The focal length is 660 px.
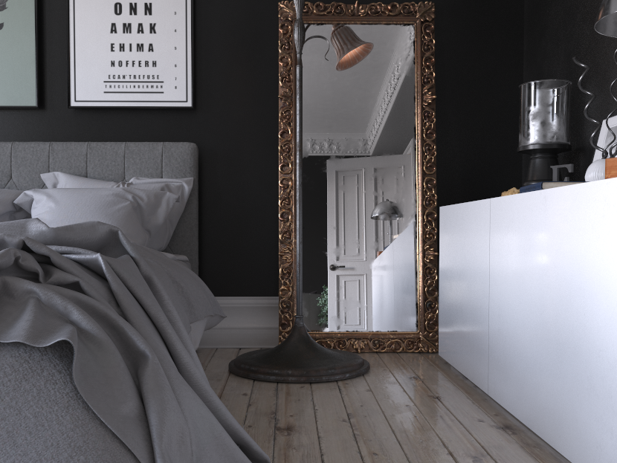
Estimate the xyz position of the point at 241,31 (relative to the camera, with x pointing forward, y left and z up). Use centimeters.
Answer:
(423, 43, 127)

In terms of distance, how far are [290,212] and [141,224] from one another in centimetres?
92

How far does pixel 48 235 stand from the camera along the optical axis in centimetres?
190

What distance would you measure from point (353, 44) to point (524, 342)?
2457mm

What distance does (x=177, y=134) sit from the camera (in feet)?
13.8

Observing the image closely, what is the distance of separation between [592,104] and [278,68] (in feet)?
6.20

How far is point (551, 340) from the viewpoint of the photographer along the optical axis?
2.14 meters

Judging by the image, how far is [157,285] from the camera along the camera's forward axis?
6.64 feet

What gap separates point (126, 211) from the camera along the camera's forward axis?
11.6 feet

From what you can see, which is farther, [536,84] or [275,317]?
[275,317]

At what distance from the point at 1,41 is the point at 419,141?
2.68 m

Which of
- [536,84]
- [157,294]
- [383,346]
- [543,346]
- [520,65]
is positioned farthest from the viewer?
[520,65]

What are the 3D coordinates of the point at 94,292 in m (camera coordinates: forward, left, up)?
(1.70, 0.56, -0.16)

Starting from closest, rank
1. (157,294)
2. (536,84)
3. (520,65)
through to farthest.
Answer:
(157,294) → (536,84) → (520,65)

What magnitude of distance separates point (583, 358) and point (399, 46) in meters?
2.77

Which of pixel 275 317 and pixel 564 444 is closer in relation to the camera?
pixel 564 444

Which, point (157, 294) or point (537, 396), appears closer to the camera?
point (157, 294)

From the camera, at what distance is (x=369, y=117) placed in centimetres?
416

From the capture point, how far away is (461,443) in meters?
2.29

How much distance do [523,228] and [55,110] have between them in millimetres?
3073

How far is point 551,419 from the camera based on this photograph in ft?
6.98

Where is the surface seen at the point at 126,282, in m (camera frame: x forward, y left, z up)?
(1.87, 0.52, -0.14)

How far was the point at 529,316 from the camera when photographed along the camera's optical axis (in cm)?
234
